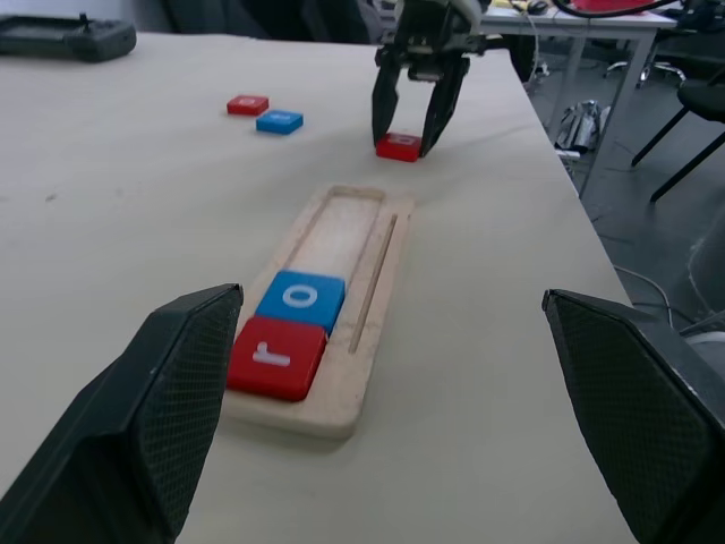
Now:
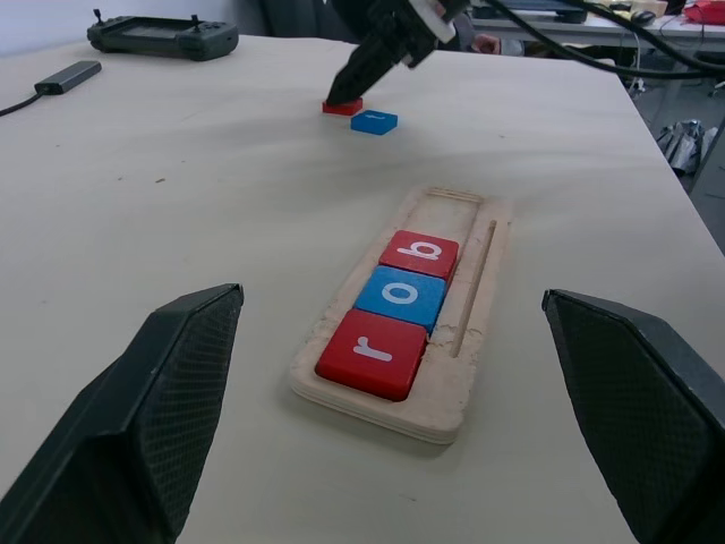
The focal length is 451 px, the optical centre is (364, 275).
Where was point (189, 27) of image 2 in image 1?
[79, 27]
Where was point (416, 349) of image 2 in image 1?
[314, 350]
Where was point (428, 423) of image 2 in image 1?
[326, 419]
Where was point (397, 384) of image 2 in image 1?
[295, 386]
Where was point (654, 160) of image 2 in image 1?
[542, 146]
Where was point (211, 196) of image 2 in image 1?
[108, 211]
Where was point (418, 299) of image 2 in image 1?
[318, 300]
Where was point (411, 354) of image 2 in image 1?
[310, 354]
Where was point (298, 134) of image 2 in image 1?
[201, 138]
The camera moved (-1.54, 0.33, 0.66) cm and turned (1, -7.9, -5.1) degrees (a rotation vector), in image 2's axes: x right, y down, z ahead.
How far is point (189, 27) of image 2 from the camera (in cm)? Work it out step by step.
In image 1: (79, 27)
Lens distortion: small
Without the rotation = (79, 27) rotated by (-1, 7.9, 5.1) degrees = (182, 34)
Disparity in x = 182 - 189 = -7 px, too small to triangulate
Depth: about 59.8 cm
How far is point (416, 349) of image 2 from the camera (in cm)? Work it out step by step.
In image 1: (314, 350)
Lens distortion: small
Without the rotation = (314, 350) rotated by (-1, 7.9, 5.1) degrees = (369, 356)
Disparity in x = 369 - 416 = -47 px
Pixels from centre = 369 - 364 = 5 px
Depth = (focal length * move right - pixels from centre * move ahead) / disparity = (451 * (-1.54) - 5 * 0.66) / (-47) = (-694.54 - 3.3) / (-47) = -697.84 / (-47) = 14.8 cm
